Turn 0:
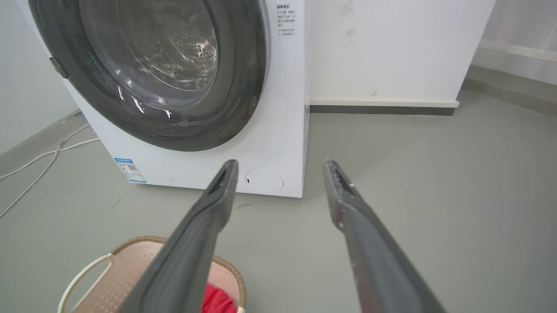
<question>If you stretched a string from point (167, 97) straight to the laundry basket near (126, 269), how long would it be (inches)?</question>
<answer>15.4</answer>
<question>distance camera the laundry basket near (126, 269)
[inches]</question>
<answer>17.5</answer>
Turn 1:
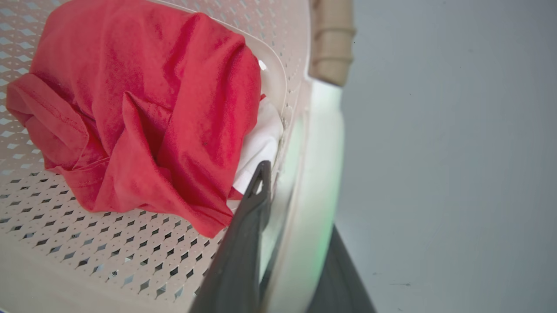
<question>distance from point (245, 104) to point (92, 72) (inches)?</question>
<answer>5.7</answer>
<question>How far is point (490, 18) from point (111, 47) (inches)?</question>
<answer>23.9</answer>
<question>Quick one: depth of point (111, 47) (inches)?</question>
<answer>7.4</answer>
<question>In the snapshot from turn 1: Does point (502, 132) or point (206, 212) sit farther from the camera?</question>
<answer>point (502, 132)</answer>
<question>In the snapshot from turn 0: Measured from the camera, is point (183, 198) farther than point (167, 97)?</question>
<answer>yep</answer>
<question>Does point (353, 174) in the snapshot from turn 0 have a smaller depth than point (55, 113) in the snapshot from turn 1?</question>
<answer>nope</answer>
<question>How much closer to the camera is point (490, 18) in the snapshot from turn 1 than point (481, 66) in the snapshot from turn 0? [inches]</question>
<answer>33.3</answer>
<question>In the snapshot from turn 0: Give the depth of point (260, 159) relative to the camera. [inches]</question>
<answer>22.7</answer>
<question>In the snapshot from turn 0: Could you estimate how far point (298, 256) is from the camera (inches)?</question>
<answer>21.3</answer>
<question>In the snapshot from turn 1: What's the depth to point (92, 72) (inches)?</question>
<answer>7.7</answer>
